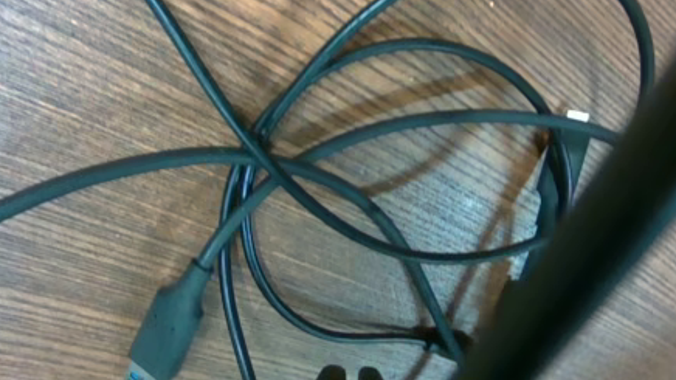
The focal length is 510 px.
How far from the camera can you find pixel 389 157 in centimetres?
15.6

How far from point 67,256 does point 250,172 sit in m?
0.053

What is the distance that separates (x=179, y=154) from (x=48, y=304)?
0.179ft

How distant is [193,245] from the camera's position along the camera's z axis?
0.145m

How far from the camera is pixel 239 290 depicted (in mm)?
154

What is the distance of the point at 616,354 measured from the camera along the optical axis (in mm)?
226

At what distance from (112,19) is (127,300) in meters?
0.075

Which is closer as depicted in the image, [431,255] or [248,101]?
[248,101]

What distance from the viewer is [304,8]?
13.5 cm

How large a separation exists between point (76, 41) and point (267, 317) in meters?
0.093

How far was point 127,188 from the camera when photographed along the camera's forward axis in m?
0.135

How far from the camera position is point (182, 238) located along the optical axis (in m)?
0.143

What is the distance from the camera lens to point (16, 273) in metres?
0.132

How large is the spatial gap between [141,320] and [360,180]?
0.252ft

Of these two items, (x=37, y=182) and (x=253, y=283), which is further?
(x=253, y=283)

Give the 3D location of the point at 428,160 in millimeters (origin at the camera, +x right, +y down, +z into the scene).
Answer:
(29, -9, 161)

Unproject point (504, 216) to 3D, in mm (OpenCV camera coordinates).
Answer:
(60, 10, 178)

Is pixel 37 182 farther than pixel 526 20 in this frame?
No

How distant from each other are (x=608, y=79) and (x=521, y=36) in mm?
42

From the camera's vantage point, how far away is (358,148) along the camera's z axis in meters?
0.152

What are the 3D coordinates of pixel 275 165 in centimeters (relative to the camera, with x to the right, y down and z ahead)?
(-1.7, -0.7, 14.0)
